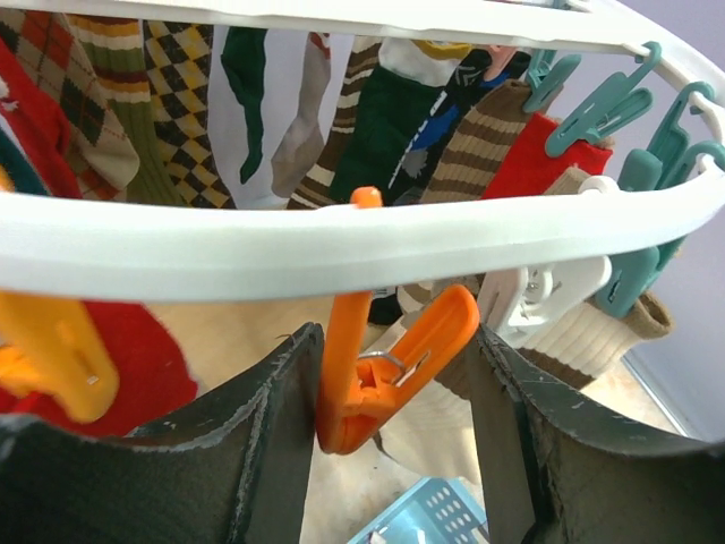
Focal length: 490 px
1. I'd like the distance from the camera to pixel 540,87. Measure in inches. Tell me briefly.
Relative to the camera, pixel 540,87 sits at a depth of 10.3 inches.
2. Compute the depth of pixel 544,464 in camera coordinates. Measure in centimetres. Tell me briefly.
Pixel 544,464 appears at a camera distance of 7.3 centimetres.
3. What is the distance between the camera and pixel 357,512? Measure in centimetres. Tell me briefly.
Seen from the camera, pixel 357,512 lies at a depth of 50.6 centimetres.
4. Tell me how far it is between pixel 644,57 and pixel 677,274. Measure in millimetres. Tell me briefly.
The distance from pixel 644,57 to pixel 677,274 is 549 millimetres.
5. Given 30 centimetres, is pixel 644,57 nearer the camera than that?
yes
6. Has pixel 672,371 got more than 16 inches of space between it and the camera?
yes
